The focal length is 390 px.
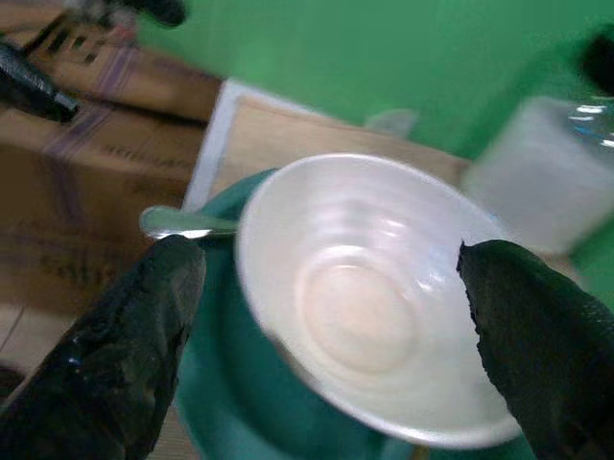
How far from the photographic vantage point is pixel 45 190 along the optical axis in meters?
0.543

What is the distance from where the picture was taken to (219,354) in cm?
18.1

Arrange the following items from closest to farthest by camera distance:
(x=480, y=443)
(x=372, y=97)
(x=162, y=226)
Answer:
(x=480, y=443) < (x=162, y=226) < (x=372, y=97)

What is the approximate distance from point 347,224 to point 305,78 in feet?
0.601

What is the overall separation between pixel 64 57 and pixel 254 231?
0.577 meters

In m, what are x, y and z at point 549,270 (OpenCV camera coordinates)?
(0.048, 0.009, 0.077)

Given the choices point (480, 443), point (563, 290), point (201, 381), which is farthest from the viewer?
point (201, 381)

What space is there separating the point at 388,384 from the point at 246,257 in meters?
0.091

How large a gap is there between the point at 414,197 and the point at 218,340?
0.446ft

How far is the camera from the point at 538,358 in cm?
7.1

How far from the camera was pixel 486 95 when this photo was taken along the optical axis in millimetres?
333

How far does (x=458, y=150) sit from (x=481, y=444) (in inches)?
11.69

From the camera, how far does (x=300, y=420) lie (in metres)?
0.175

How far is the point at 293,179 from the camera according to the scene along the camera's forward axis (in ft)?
0.687

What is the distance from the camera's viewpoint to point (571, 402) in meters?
0.063

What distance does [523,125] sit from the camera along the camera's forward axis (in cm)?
28.7

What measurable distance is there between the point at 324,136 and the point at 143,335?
29.5 cm

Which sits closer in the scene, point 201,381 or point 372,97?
point 201,381

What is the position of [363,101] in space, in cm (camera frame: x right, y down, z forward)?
(5.2, -11.5, 36.0)

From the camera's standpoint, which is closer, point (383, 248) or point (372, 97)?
point (383, 248)

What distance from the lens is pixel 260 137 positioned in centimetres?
31.9

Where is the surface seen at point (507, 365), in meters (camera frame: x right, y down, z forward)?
(0.042, 0.030, 0.081)

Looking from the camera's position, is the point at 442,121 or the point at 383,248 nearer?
the point at 383,248
